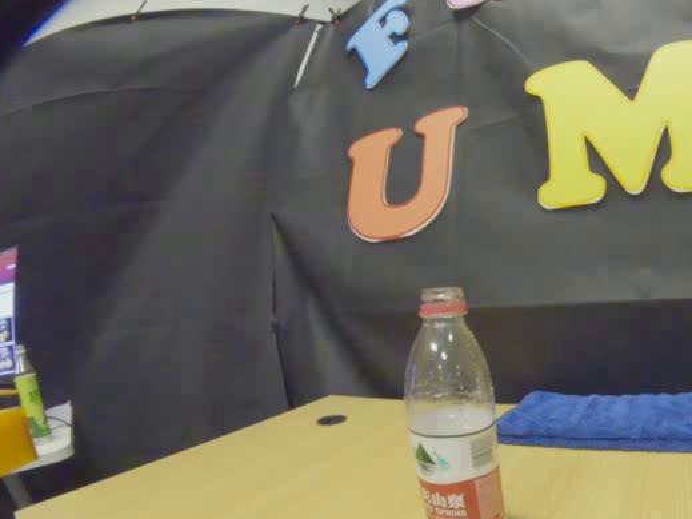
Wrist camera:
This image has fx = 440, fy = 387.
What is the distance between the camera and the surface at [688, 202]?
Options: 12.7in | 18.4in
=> 18.4in
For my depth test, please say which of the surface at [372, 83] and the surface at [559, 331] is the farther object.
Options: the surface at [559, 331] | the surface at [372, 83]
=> the surface at [372, 83]
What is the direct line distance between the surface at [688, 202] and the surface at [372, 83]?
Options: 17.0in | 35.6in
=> 35.6in
